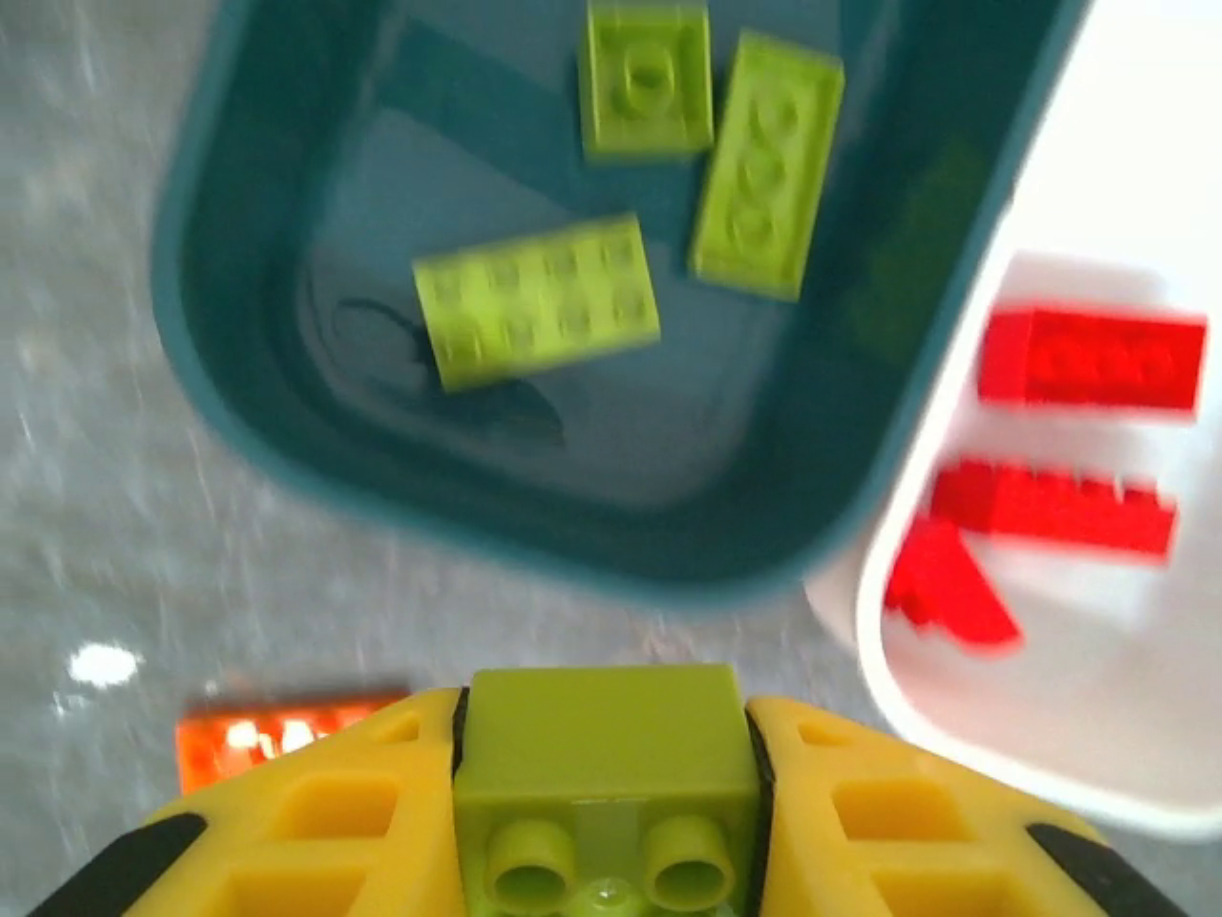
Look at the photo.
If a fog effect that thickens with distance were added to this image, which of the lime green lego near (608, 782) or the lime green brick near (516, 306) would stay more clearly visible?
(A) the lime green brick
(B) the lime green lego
B
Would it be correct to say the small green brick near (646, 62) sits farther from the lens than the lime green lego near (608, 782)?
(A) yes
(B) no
A
